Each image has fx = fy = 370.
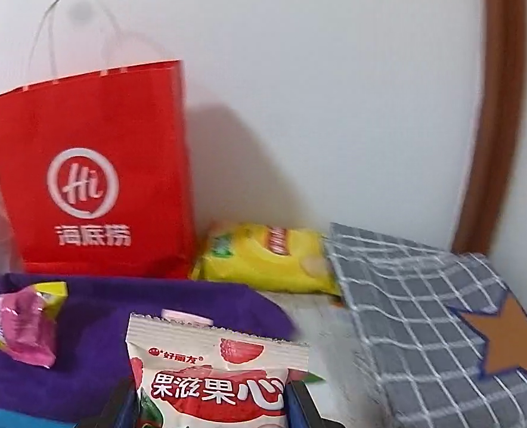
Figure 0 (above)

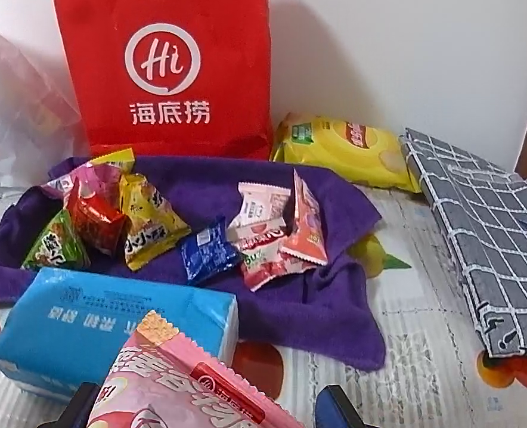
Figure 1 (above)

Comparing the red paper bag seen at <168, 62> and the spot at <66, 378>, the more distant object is the red paper bag seen at <168, 62>.
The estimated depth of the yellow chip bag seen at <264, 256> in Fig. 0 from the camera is 17.7 inches.
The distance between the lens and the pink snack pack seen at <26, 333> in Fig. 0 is 11.6 inches.
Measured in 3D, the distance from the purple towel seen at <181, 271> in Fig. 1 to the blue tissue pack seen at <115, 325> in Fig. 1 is 4.6 inches.
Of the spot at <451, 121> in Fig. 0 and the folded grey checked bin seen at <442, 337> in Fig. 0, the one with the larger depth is the spot at <451, 121> in Fig. 0.
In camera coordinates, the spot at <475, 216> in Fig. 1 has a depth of 14.8 inches.
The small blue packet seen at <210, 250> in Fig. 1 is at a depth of 11.9 inches.
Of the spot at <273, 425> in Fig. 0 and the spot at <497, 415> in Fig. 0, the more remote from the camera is the spot at <497, 415> in Fig. 0.
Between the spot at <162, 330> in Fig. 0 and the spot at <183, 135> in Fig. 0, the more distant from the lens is the spot at <183, 135> in Fig. 0.
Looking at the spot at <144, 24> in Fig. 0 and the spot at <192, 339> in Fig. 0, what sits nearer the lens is the spot at <192, 339> in Fig. 0.
